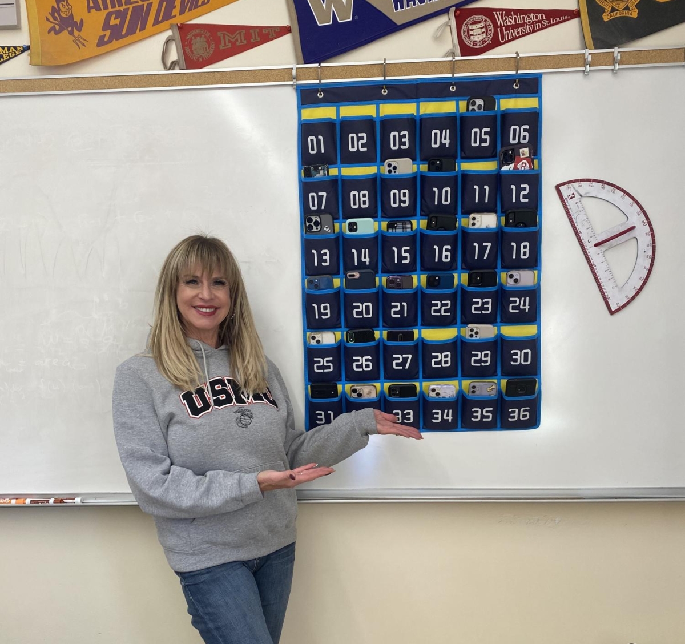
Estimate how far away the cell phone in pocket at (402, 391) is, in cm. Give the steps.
Endpoints: (387, 390), (418, 390)
Actual size ~ 8.1 cm
Size in pixels = 418 - 387 = 31 px
Focal length ~ 530 px
Depth = focal length * actual size / size in pixels = 530 * 8.1 / 31 = 138.5 cm
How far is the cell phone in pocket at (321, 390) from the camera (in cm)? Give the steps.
Endpoints: (309, 391), (338, 390)
Actual size ~ 7.8 cm
Size in pixels = sqrt((338 - 309)**2 + (391 - 390)**2) = 29 px
Depth = focal length * actual size / size in pixels = 530 * 7.8 / 29 = 142.6 cm
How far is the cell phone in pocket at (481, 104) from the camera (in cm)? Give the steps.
Endpoints: (466, 105), (495, 103)
Actual size ~ 7.4 cm
Size in pixels = sqrt((495 - 466)**2 + (105 - 103)**2) = 29 px
Depth = focal length * actual size / size in pixels = 530 * 7.4 / 29 = 135.2 cm
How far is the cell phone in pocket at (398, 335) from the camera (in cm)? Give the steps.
Endpoints: (385, 336), (414, 336)
Actual size ~ 7.6 cm
Size in pixels = 414 - 385 = 29 px
Depth = focal length * actual size / size in pixels = 530 * 7.6 / 29 = 138.9 cm
